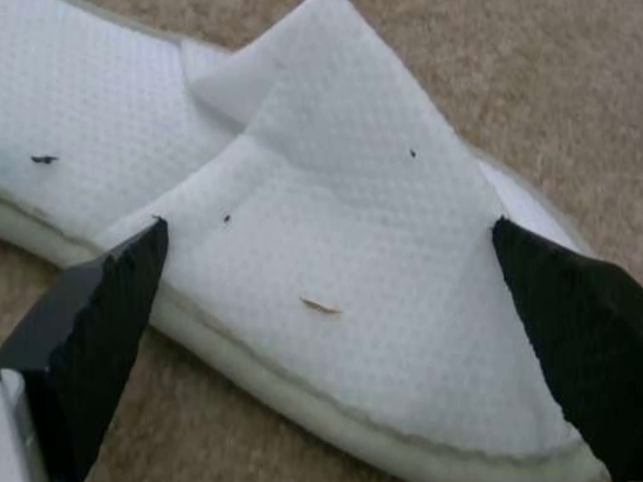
Quick one: depth of the point at 465,245? Answer in a sentence.
Answer:
The depth is 14.1 cm.
How far does the point at 334,106 lie from the point of view of this shot? Tell me briefly.
Answer:
14.6 cm or so.
please estimate depth for the point at 332,65
Tell me briefly.
Answer:
Roughly 14.2 cm from the viewpoint.
Of the point at 140,248 and the point at 61,192, which one is farther from the camera? Tell me briefly.
Answer:
The point at 61,192, by depth.
Compute the norm of the vector from the point at 334,106 to the point at 61,192. Tell me briefly.
Answer:
Close to 9.5 cm.
Compute the norm of the vector from the point at 465,245 to the point at 140,248. Tell me briefly.
Answer:
10.4 cm
Estimate depth: the point at 574,335. Answer in a sentence.
Answer:
The point at 574,335 sits about 9.8 cm away.
